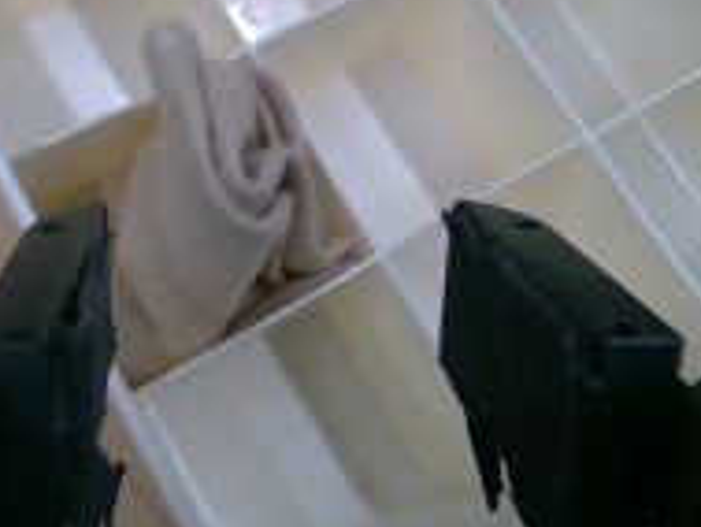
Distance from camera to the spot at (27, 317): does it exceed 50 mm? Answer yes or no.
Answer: yes
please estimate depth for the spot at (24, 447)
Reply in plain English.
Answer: The distance between the lens and the spot at (24, 447) is 69 mm.
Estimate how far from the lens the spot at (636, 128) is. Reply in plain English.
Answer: In camera coordinates, the spot at (636, 128) has a depth of 268 mm.
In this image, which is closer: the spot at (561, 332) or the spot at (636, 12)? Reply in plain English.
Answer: Of the spot at (561, 332) and the spot at (636, 12), the shallower in depth is the spot at (561, 332).
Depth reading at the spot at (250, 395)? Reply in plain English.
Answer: The spot at (250, 395) lies at roughly 214 mm from the camera.
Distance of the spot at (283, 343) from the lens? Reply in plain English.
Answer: The distance from the camera to the spot at (283, 343) is 220 mm.
